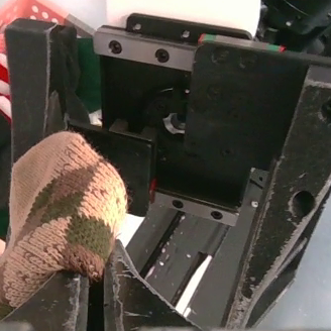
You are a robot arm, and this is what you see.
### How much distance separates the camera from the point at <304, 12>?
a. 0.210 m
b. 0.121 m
a.

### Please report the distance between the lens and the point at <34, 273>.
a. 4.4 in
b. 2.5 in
a.

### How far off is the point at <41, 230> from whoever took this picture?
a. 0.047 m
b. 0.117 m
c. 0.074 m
b.

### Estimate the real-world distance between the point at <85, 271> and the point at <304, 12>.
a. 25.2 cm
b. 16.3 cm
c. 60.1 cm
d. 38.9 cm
b.

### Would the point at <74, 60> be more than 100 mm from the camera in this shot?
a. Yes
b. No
a.

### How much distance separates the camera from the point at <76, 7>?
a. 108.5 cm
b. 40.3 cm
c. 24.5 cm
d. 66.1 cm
d.

